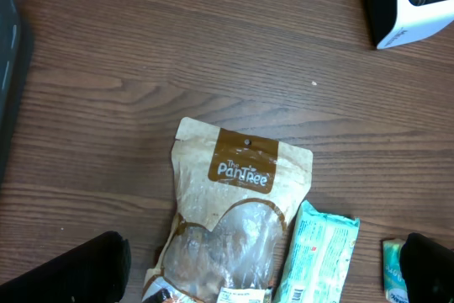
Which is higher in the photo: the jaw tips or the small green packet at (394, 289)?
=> the jaw tips
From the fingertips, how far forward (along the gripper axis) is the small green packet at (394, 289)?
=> 149mm
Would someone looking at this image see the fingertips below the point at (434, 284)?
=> no
